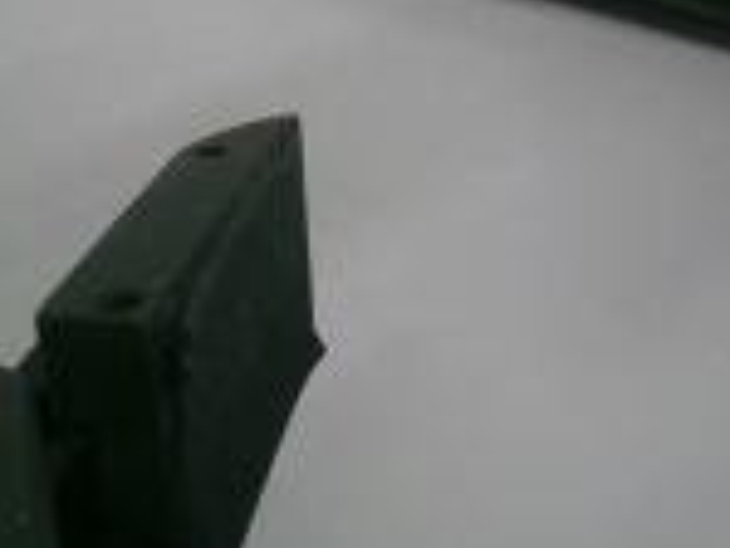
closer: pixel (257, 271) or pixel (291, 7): Pixel (257, 271)
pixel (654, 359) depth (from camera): 20.3 centimetres
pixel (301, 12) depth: 19.9 centimetres
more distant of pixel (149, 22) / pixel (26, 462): Pixel (149, 22)
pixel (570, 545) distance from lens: 18.3 centimetres
